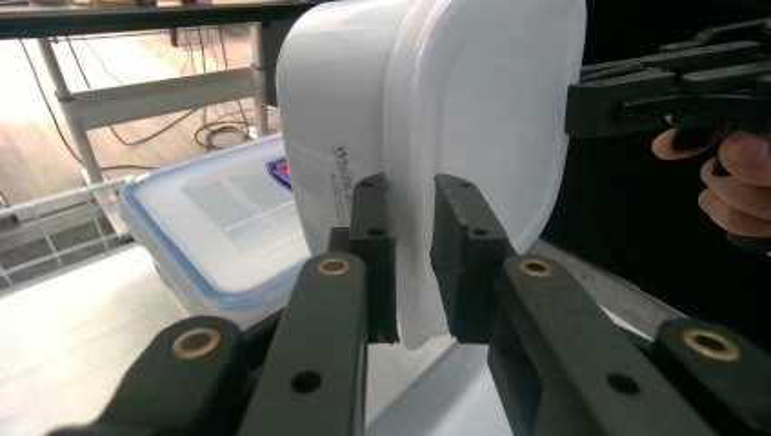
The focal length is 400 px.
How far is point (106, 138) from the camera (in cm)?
182.7
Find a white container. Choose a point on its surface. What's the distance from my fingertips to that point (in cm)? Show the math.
Where the fingertips would meet: at (420, 225), depth ≈ 11.2 cm
White container: at (424, 82), depth ≈ 11.3 cm
Ahead = object depth - fingertip depth = 11.3 - 11.2 = 0.1 cm
Right of the fingertips ≈ 0.1 cm
Down from the fingertips ≈ -4.1 cm
Straight-line distance = √(ahead² + right² + down²) = √(0.1² + 0.1² + (-4.1)²) = 4.1 cm
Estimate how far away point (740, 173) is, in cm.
16.8
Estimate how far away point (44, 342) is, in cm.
41.1
